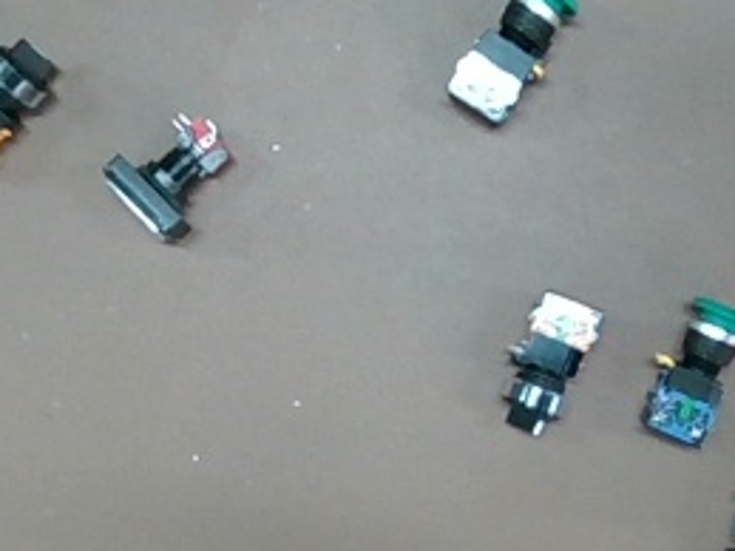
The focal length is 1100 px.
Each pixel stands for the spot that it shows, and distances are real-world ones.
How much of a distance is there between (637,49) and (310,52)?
0.604 ft

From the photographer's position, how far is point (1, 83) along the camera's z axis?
0.625 m

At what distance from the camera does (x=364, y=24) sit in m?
0.641

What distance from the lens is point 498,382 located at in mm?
627

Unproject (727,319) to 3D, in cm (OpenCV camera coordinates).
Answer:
(19.8, 2.5, 59.6)

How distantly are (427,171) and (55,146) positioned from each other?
21.4 cm

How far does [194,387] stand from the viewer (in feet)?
2.097

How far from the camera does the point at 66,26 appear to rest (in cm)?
65.2

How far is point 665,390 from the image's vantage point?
601 millimetres

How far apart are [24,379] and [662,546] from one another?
38.5 centimetres

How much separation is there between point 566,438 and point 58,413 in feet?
0.972

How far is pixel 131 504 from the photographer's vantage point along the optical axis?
63.9 cm

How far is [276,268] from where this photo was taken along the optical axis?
63.8 cm

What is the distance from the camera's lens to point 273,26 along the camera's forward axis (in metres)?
0.644

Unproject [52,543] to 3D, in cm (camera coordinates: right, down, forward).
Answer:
(-18.6, 15.9, 64.2)

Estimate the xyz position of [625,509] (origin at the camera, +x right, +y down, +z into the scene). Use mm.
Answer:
(149, 135, 620)

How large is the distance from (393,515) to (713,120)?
289 millimetres

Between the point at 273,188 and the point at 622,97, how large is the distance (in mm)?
204
